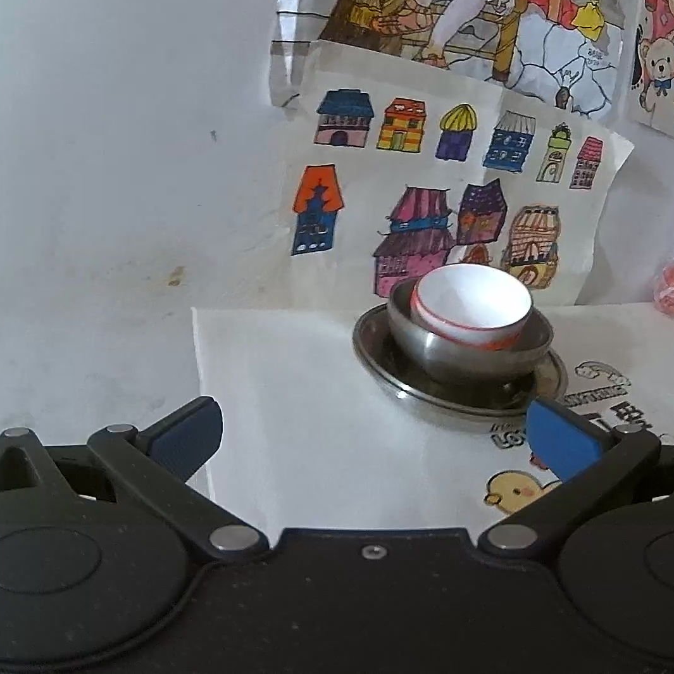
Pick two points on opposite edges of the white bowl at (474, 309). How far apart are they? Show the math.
True span ≈ 8.8 cm
Opposite edges: (414, 286), (526, 320)
Span in the image = √((526 - 414)² + (320 - 286)²) = 117 px
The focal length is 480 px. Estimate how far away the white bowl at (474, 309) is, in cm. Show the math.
Depth = focal length · true span / span in the image = 480 · 8.8 / 117 = 36.1 cm
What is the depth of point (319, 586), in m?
0.050
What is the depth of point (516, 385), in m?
0.327
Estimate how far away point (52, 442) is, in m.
0.407
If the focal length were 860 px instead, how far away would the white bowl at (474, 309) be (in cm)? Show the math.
Depth = focal length · true span / span in the image = 860 · 8.8 / 117 = 64.7 cm
